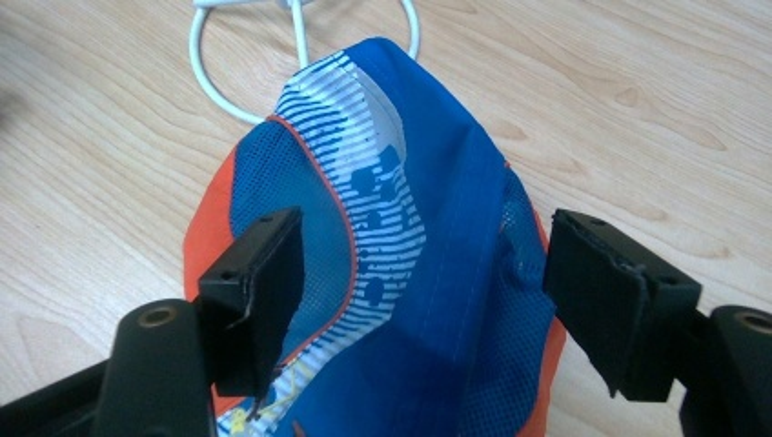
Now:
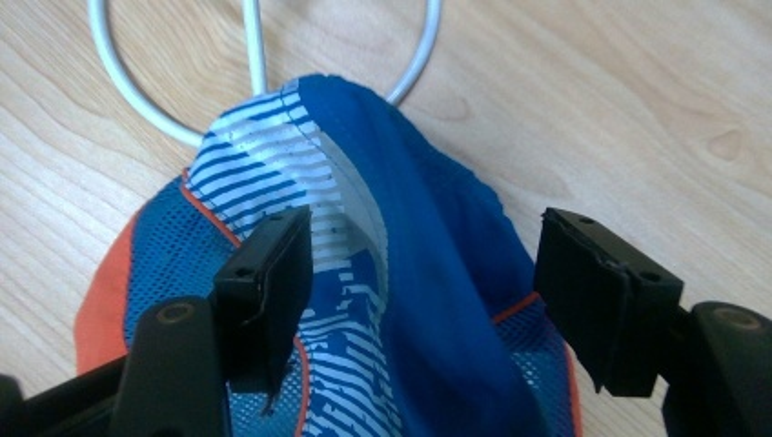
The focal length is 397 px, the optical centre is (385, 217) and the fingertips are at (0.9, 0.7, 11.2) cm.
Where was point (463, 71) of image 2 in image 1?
[439, 67]
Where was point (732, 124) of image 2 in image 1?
[629, 84]
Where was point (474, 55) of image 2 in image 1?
[445, 58]
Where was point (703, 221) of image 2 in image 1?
[623, 145]
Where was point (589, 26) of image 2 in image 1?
[520, 35]
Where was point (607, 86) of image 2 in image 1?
[539, 69]
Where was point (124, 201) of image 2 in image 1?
[211, 166]
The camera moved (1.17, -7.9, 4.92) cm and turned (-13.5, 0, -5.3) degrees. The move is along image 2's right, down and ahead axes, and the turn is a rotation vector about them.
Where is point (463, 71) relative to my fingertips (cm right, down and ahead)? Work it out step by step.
In image 1: (439, 67)
Lens distortion: small
With the camera's turn undone = (439, 67) rotated by (13.5, 0, 5.3) degrees = (466, -46)
Shift in y = -46 - 71 = -117 px
Pixels from centre = -46 - 217 = -263 px
Depth = (focal length * move down - pixels from centre * move ahead) / shift = (397 * (-7.9) - (-263) * 4.92) / (-117) = (-3136.3 - (-1293.96)) / (-117) = -1842.34 / (-117) = 15.7 cm
Right of the camera = (x - centre x) * depth / focal length = (463 - 385) * 15.7 / 397 = 3.1 cm
Down from the camera = (y - centre y) * depth / focal length = (71 - 217) * 15.7 / 397 = -5.8 cm
Offset = (right, down, depth) - fingertips = (3.1, -5.8, 15.7) - (0.9, 0.7, 11.2) = (2.2, -6.5, 4.5) cm
Between the fingers? no
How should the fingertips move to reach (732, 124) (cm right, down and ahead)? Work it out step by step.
In image 1: (629, 84)
Lens distortion: small
With the camera's turn undone = (629, 84) rotated by (13.5, 0, 5.3) degrees = (673, -4)
Shift in y = -4 - 124 = -128 px
Pixels from centre = -4 - 217 = -221 px
Depth = (focal length * move down - pixels from centre * move ahead) / shift = (397 * (-7.9) - (-221) * 4.92) / (-128) = (-3136.3 - (-1087.32)) / (-128) = -2048.98 / (-128) = 16.0 cm
Right of the camera = (x - centre x) * depth / focal length = (732 - 385) * 16.0 / 397 = 14.0 cm
Down from the camera = (y - centre y) * depth / focal length = (124 - 217) * 16.0 / 397 = -3.7 cm
Offset = (right, down, depth) - fingertips = (14.0, -3.7, 16.0) - (0.9, 0.7, 11.2) = (13.1, -4.4, 4.8) cm
Between the fingers? no
